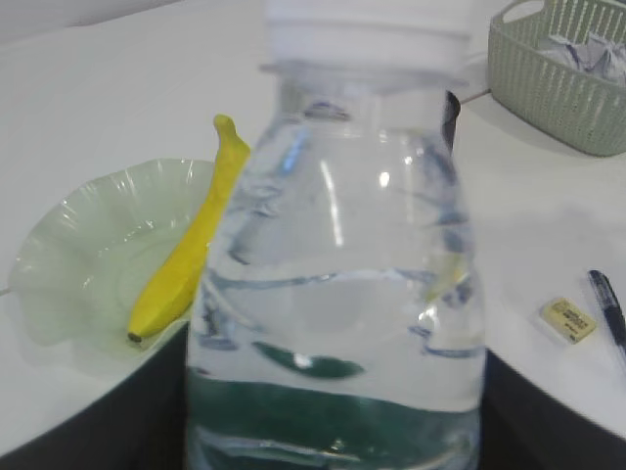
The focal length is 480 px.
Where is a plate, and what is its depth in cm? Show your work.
Location: (85, 261)
Endpoints: (88, 355), (120, 171)
Size in pixels = sqrt((120 - 88)**2 + (355 - 171)**2) = 187 px
Real size ~ 17.5 cm
Depth = focal length * real size / size in pixels = 480 * 17.5 / 187 = 44.9 cm
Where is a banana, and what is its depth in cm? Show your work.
Location: (166, 298)
Endpoints: (148, 336), (236, 131)
Size in pixels = sqrt((236 - 148)**2 + (336 - 131)**2) = 223 px
Real size ~ 18.1 cm
Depth = focal length * real size / size in pixels = 480 * 18.1 / 223 = 39.0 cm
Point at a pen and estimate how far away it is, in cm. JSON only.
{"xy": [601, 284], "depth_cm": 40.2}
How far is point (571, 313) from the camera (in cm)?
37.4
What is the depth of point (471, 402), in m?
0.081
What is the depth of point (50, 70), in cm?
76.0
